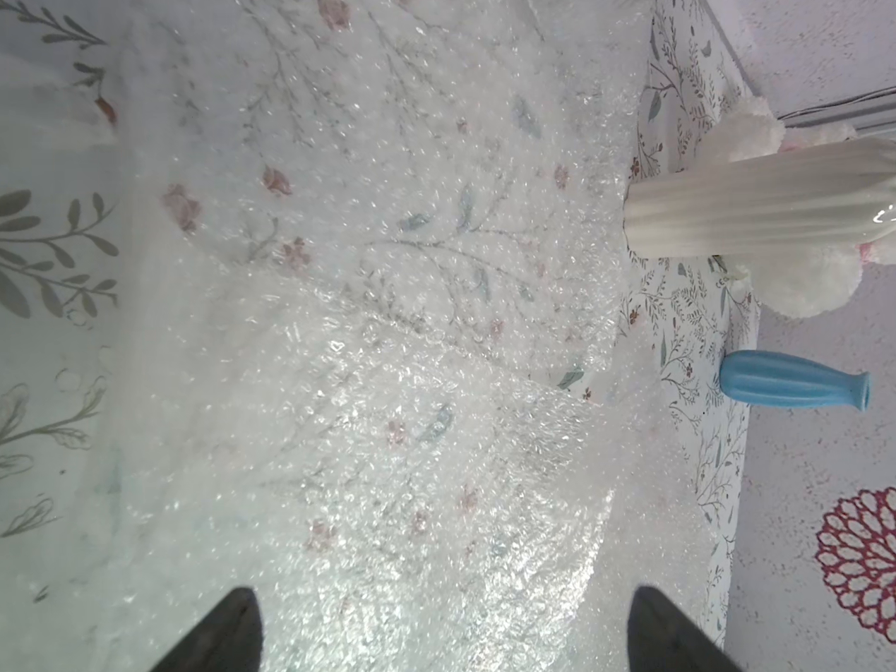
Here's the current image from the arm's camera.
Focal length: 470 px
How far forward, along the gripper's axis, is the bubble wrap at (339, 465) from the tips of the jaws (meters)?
0.097 m

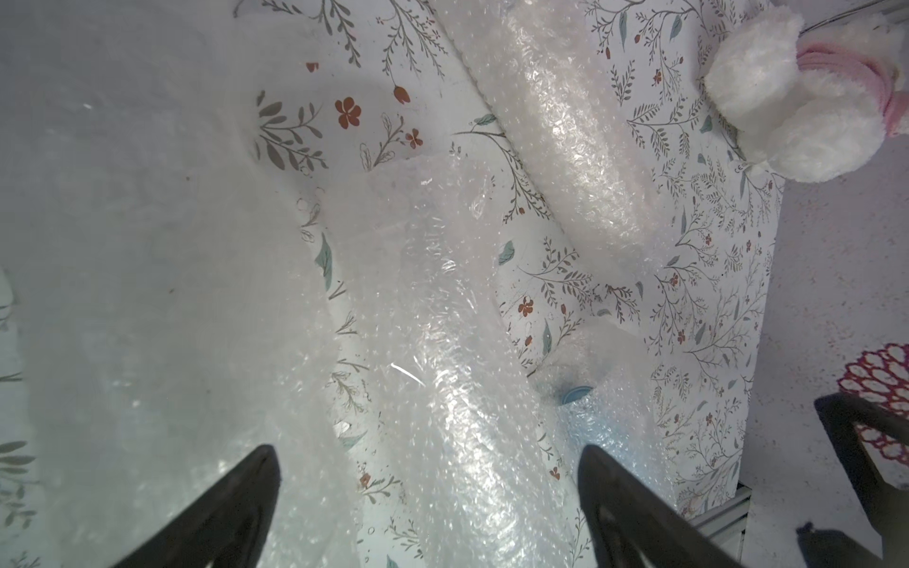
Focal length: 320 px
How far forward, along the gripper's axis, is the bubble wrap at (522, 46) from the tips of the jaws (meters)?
0.167 m

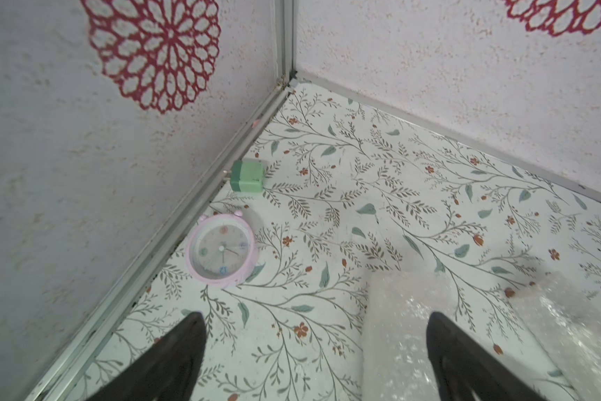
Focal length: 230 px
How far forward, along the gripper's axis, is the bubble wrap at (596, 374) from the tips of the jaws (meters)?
0.076 m

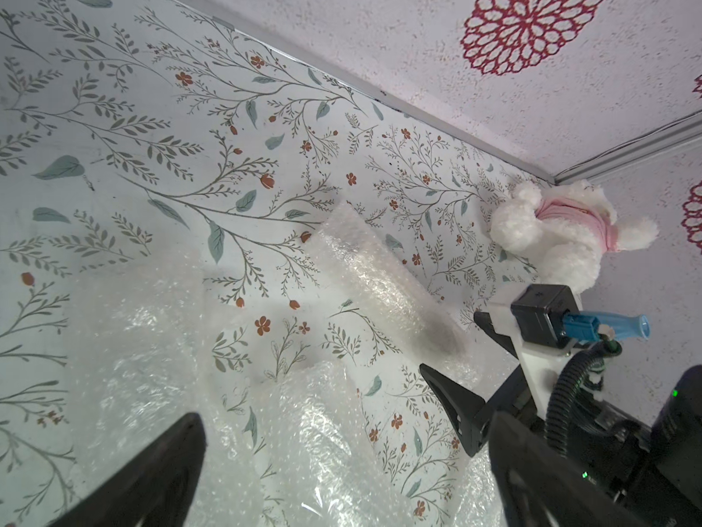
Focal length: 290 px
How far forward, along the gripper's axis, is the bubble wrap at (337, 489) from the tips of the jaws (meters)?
0.065 m

